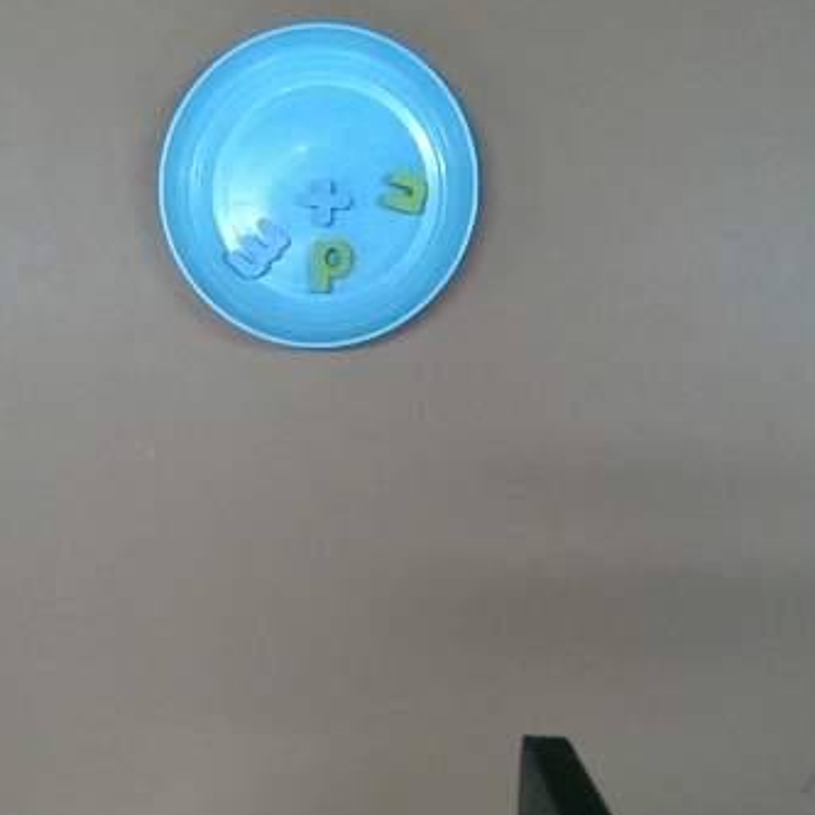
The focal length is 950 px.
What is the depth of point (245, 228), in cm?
61.2
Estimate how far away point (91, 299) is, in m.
0.626
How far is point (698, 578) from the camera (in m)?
0.629
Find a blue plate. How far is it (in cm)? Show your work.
Pixel: (321, 152)
Edge pixels: (318, 25), (318, 346)
Size in the image = 346 - 25 = 321 px
Physical size ≈ 19.8 cm
Distance from the camera = focal length · physical size / size in the image = 950 · 19.8 / 321 = 58.6 cm
